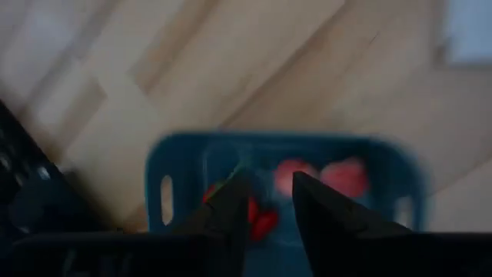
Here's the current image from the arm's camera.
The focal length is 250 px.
Q1. Could you work out the full three-part move from my fingertips to the teal tupperware at (280, 188), in mm?
A1. right: 13, down: 38, forward: 60

